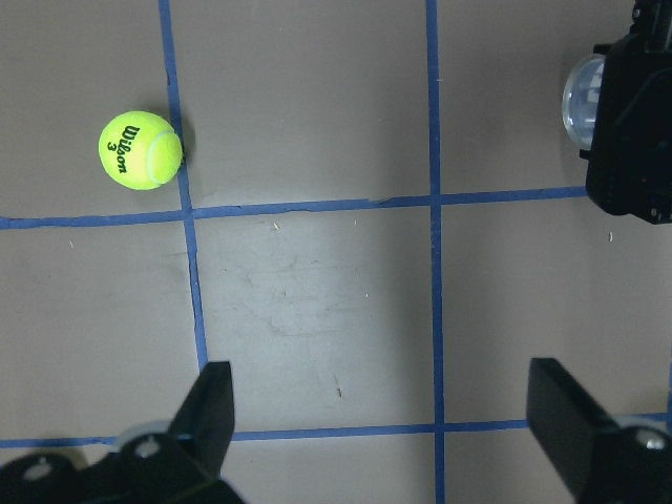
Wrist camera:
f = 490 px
(1) Depth estimate for the surface at <406, 62>, please. Measure in centimeters. Number only.
Solution: 45.1
(2) I need the actual distance from the surface at <411, 324> to the surface at <406, 62>, not the on-screen one. Measure in centimeters. Number only.
Solution: 25.3
(3) Where along the depth axis is the surface at <130, 152>, counting from the camera? Measure in centimeters. Number only.
Solution: 40.7
